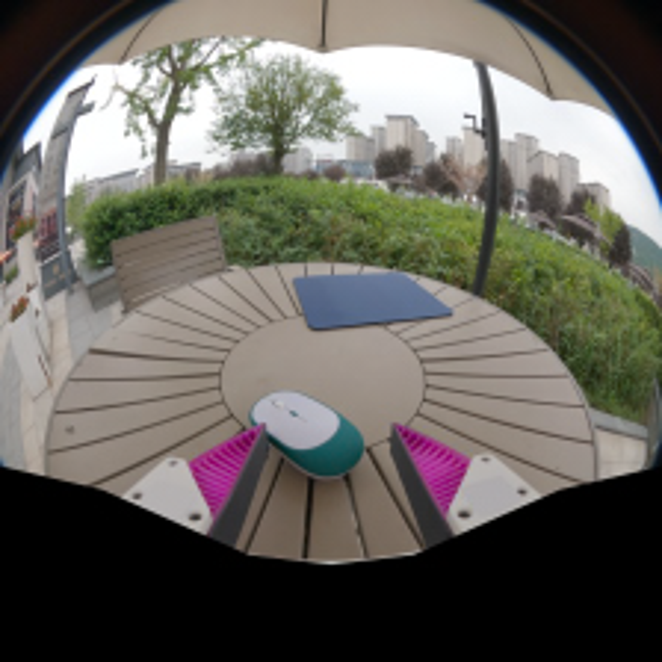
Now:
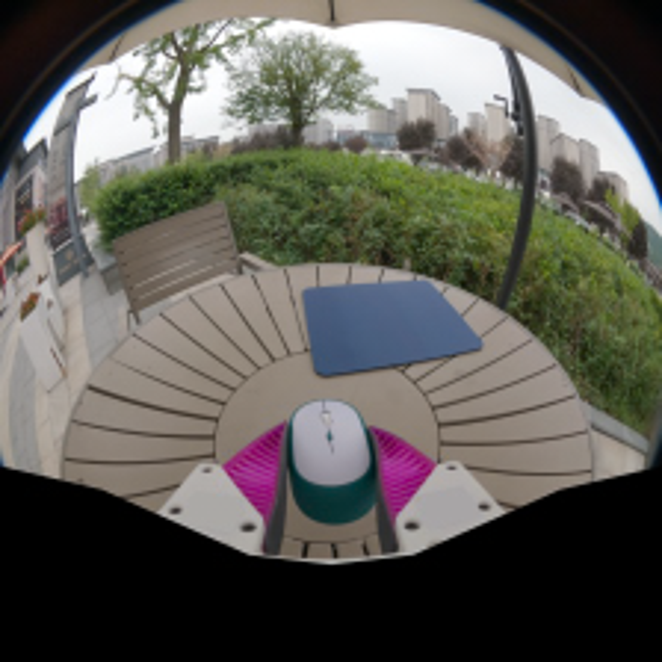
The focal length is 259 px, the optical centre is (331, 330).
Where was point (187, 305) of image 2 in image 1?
[187, 290]
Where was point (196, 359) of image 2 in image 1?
[200, 323]
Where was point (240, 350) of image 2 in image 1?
[240, 315]
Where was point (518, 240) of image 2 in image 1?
[485, 243]
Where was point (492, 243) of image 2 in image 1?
[464, 257]
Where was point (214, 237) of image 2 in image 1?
[204, 249]
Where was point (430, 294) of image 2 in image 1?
[404, 281]
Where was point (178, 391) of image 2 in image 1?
[183, 345]
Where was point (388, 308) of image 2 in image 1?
[368, 289]
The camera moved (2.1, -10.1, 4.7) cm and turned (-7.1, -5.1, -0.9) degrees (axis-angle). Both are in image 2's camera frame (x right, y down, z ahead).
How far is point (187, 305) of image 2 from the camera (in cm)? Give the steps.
Same point in image 1: (187, 290)
Lens distortion: too large to triangulate
Depth ≈ 43.7 cm
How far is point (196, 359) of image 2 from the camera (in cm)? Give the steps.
Same point in image 1: (200, 323)
Lens distortion: too large to triangulate
Depth ≈ 33.0 cm
